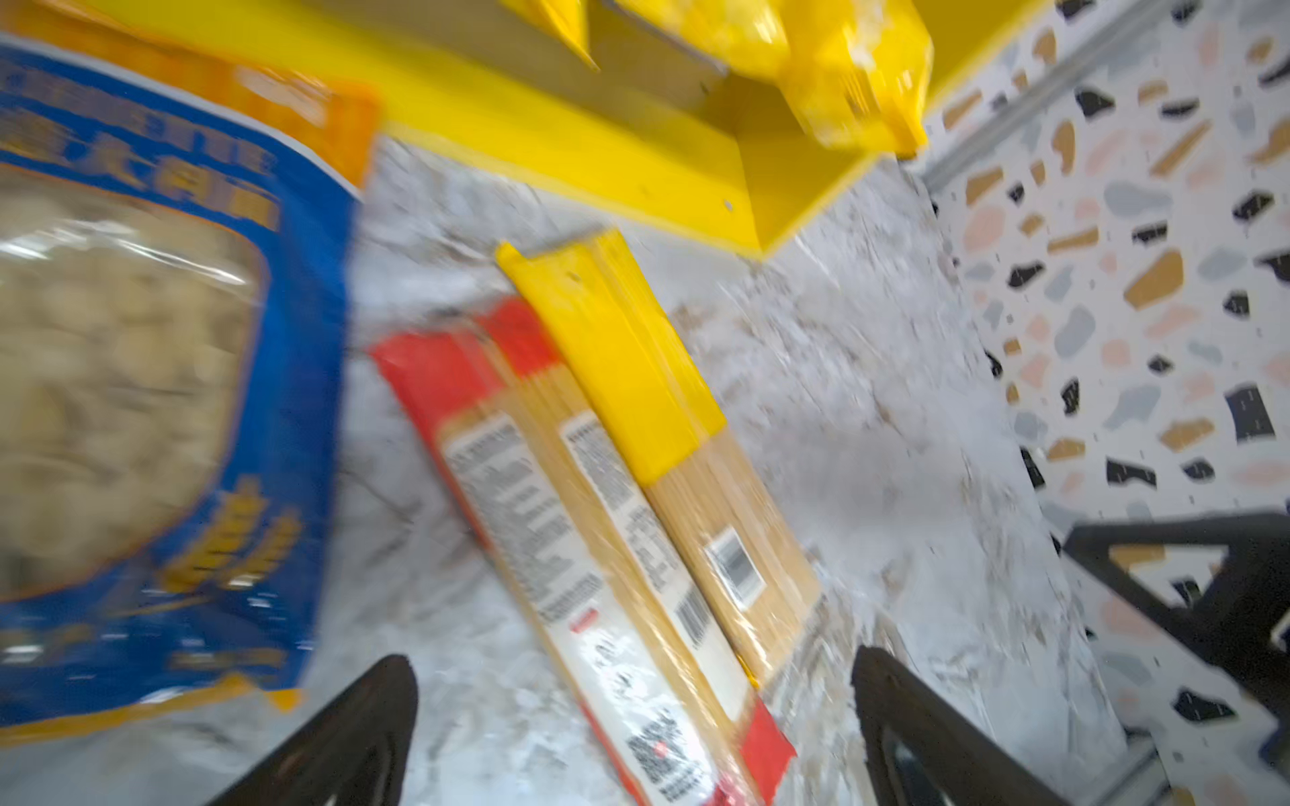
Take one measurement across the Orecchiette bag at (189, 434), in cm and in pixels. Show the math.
Physical size ≈ 22.8 cm
Opposite edges: (189, 50), (189, 706)
Size in pixels = 706 - 50 = 656 px
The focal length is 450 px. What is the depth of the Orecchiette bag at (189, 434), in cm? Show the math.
Distance from the camera = focal length * physical size / size in pixels = 450 * 22.8 / 656 = 15.6 cm
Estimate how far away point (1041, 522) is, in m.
0.528
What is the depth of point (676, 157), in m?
0.372
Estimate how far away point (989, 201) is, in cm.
66.3
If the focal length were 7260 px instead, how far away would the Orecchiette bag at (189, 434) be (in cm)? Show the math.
Distance from the camera = focal length * physical size / size in pixels = 7260 * 22.8 / 656 = 252.3 cm
